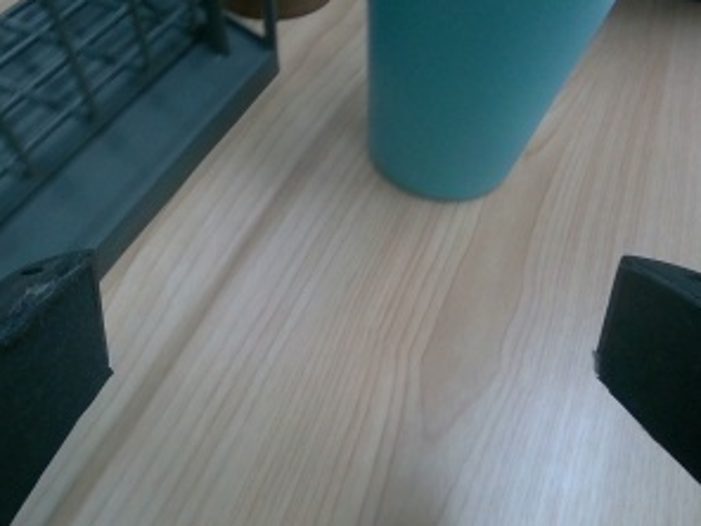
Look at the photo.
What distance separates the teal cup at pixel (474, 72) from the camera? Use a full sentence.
The teal cup at pixel (474, 72) lies at roughly 15.0 cm from the camera.

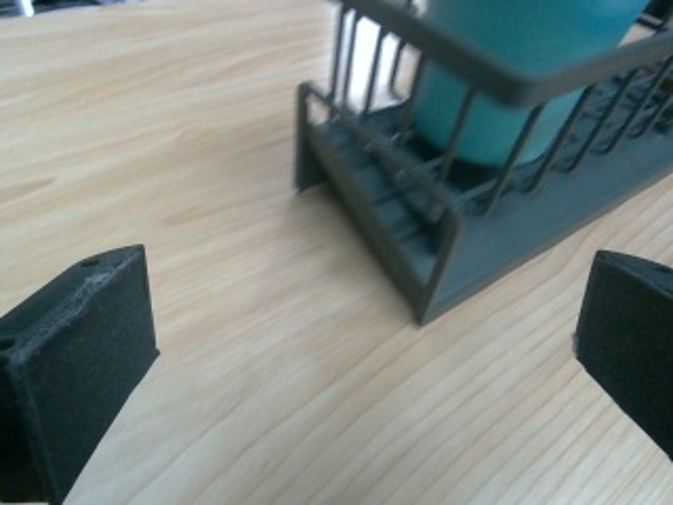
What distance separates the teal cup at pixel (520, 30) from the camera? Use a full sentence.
The teal cup at pixel (520, 30) lies at roughly 13.9 cm from the camera.

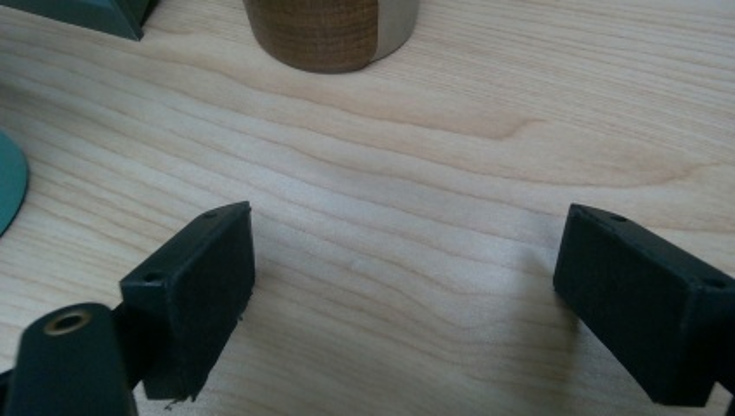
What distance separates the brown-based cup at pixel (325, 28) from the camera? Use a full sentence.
The brown-based cup at pixel (325, 28) lies at roughly 11.8 cm from the camera.

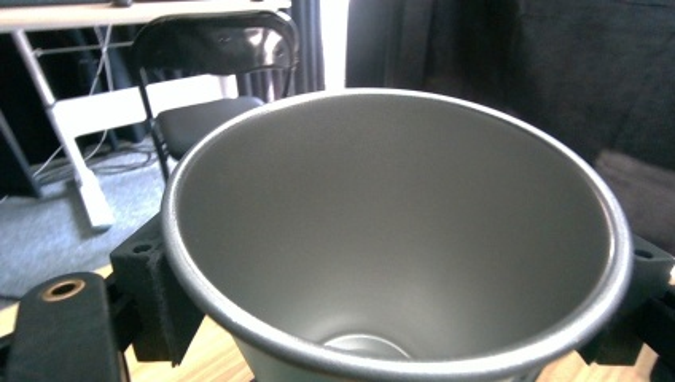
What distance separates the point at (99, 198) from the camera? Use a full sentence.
The point at (99, 198) lies at roughly 149.9 cm from the camera.

